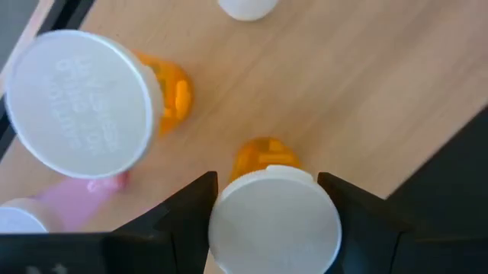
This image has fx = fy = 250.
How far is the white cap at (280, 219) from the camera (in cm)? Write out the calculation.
Physical size ≈ 4.0 cm
Edges: (210, 219), (338, 219)
Apparent size = 338 - 210 = 128 px
Depth = focal length · physical size / apparent size = 250 · 4.0 / 128 = 7.8 cm
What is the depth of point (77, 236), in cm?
3.6
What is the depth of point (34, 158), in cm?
15.2
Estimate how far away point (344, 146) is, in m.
0.14
